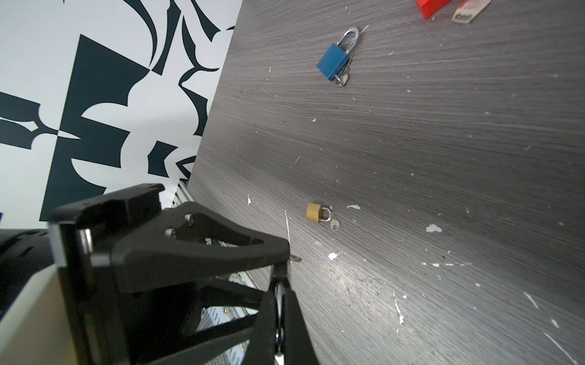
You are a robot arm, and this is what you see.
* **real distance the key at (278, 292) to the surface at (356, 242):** 160 mm
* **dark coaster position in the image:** No dark coaster in view
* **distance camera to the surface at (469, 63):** 181 mm
